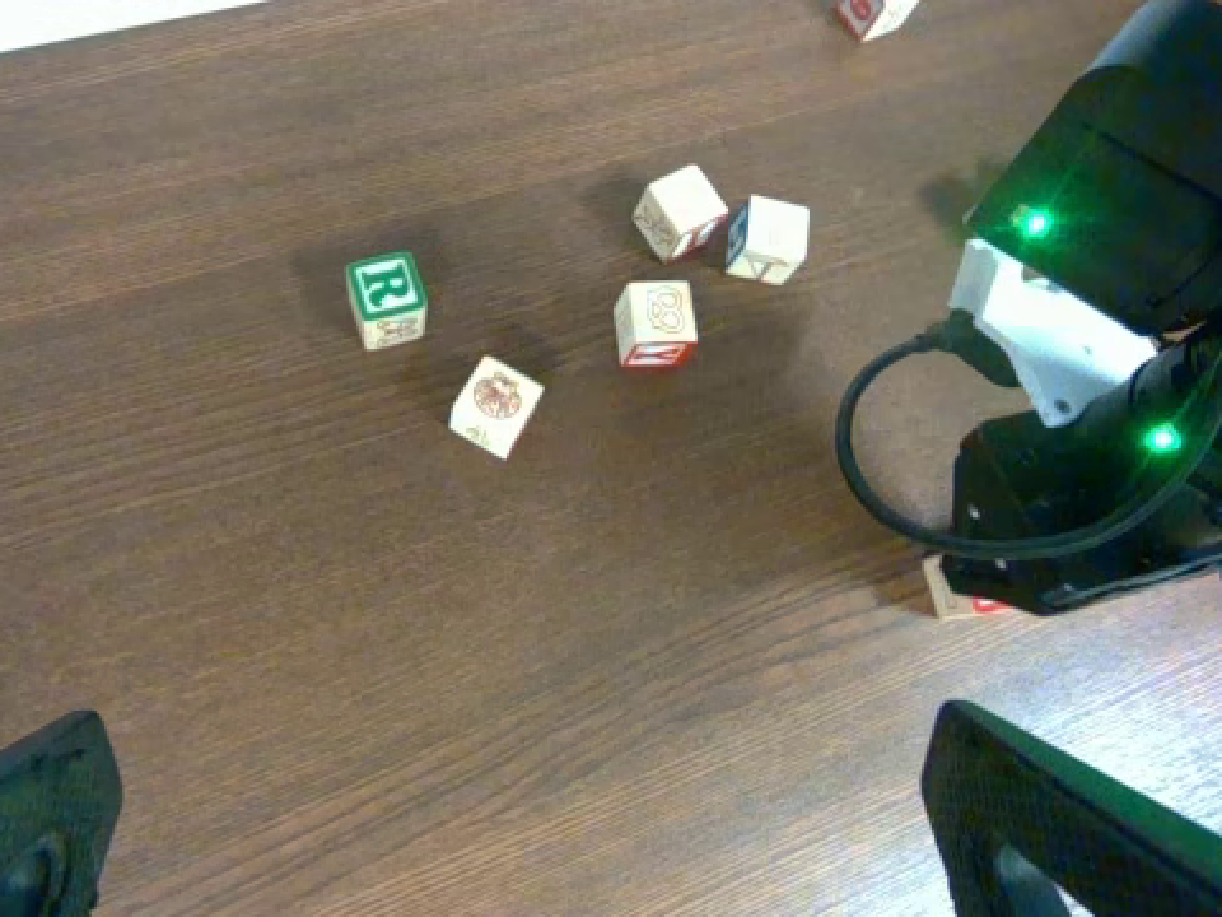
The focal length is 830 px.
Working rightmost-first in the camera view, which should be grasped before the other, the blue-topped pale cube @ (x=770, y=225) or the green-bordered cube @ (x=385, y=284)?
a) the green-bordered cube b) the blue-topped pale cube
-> b) the blue-topped pale cube
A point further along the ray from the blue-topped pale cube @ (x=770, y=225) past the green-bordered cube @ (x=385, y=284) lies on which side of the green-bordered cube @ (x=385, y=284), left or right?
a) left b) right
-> a) left
